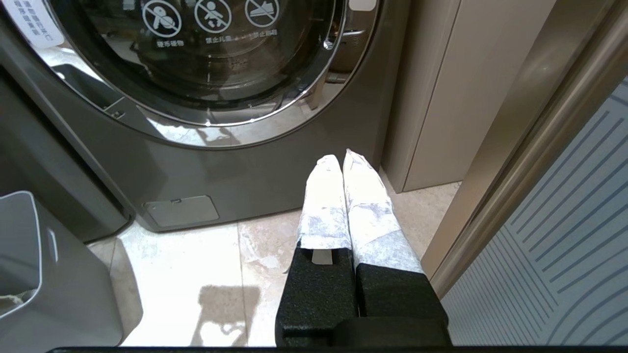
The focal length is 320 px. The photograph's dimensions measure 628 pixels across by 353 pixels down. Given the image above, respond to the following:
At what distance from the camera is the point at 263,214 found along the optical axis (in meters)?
0.884

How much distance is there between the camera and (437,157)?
83.3 cm

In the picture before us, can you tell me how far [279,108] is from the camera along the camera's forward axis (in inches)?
24.03

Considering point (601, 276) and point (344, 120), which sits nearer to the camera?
point (601, 276)

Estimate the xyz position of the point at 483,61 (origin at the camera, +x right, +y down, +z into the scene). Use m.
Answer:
(0.333, -0.233, 0.623)

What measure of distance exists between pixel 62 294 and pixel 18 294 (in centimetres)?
33.7

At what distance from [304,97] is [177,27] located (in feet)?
0.789

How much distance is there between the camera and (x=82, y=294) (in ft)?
1.952

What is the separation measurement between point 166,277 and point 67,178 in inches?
12.61

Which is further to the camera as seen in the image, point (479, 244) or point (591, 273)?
point (479, 244)

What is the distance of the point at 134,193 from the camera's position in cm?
73.1

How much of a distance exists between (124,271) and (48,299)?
314mm

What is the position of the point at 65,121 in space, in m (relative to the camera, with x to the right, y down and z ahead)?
(-0.454, -0.102, 0.565)

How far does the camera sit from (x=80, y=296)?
1.932 ft

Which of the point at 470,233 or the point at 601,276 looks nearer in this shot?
the point at 601,276

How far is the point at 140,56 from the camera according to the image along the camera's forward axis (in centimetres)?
50.5

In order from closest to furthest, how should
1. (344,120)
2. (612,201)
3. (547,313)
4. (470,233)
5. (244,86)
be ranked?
(612,201)
(547,313)
(470,233)
(244,86)
(344,120)

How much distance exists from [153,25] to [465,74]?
0.578 meters

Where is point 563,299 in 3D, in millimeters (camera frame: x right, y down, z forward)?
(251, 123, 316)

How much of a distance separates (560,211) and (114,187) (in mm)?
805

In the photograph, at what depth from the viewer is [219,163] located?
700 mm

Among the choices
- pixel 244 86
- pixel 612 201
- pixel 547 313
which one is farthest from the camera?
pixel 244 86

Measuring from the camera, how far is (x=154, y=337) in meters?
0.702
